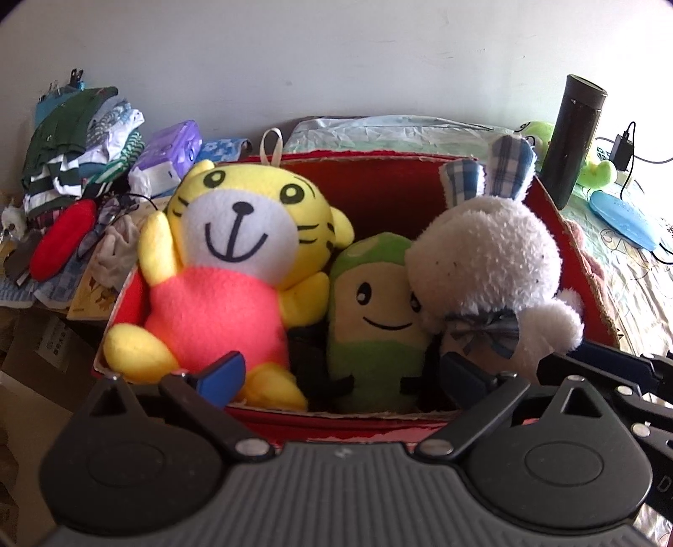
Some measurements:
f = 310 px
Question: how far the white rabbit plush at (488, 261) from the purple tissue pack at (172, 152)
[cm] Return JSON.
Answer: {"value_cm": 50.3}

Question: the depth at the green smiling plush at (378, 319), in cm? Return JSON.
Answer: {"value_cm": 17.9}

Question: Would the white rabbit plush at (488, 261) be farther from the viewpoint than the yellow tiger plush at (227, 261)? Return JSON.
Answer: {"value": false}

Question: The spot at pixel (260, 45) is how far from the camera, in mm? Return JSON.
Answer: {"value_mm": 465}

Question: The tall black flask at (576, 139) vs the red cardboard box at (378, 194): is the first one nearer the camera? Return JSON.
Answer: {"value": false}

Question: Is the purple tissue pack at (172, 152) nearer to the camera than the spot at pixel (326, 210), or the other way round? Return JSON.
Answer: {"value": "spot at pixel (326, 210)"}

